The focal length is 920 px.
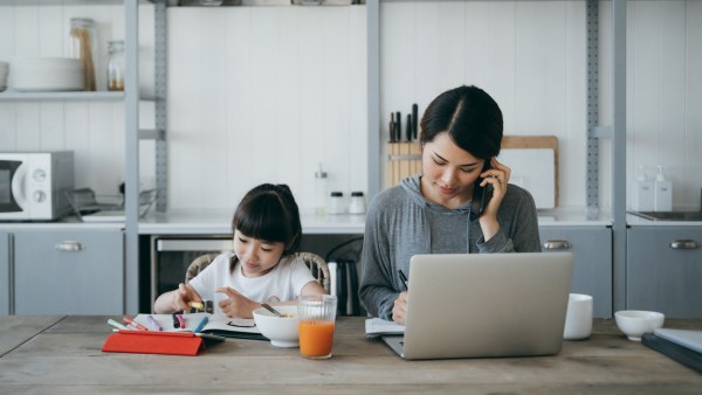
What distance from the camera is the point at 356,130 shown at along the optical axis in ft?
13.9

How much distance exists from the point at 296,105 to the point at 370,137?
638mm

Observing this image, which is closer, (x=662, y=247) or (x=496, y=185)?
(x=496, y=185)

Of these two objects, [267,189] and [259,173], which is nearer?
[267,189]

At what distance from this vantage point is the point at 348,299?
3861 mm

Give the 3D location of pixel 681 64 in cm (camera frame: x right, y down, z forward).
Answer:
(150, -60, 420)

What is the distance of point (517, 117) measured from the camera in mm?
4203

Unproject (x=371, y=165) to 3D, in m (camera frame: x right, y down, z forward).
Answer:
(0.08, -0.13, 3.73)

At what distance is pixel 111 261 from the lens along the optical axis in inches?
147

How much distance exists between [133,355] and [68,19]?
2.67 metres

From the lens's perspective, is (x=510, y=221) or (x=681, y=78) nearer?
(x=510, y=221)

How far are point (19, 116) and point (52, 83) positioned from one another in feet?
1.68

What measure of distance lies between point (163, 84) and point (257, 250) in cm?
191

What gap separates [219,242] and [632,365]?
2.12 meters

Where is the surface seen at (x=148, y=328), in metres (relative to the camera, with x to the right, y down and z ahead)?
(-0.47, 0.31, 2.14)

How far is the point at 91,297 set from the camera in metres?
3.74

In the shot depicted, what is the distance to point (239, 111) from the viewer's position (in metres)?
4.25

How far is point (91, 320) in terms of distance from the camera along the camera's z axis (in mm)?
2330

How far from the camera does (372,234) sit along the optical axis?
96.5 inches

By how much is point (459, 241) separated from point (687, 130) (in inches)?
87.2

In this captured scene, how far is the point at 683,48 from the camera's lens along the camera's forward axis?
4191mm
